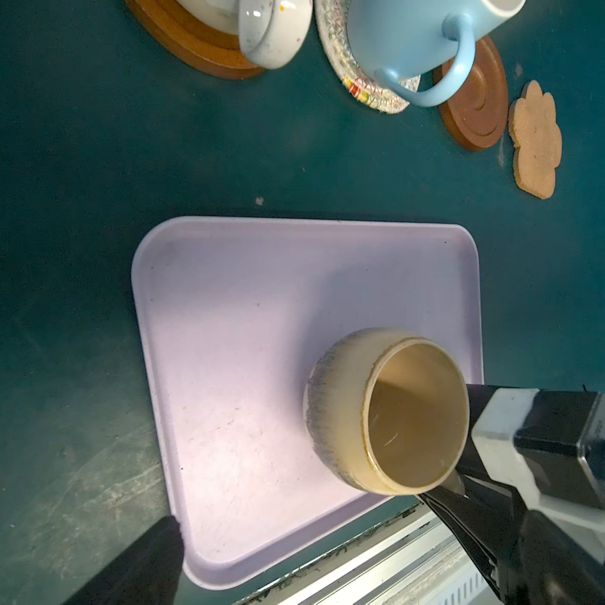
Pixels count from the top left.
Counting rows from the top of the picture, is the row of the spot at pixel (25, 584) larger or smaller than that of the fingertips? larger
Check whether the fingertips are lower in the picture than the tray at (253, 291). yes
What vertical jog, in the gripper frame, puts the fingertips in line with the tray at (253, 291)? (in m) up by 0.009 metres
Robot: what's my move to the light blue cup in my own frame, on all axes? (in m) right by 0.039 metres, then up by 0.151 metres, then forward by 0.216 metres
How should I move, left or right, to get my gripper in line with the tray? left
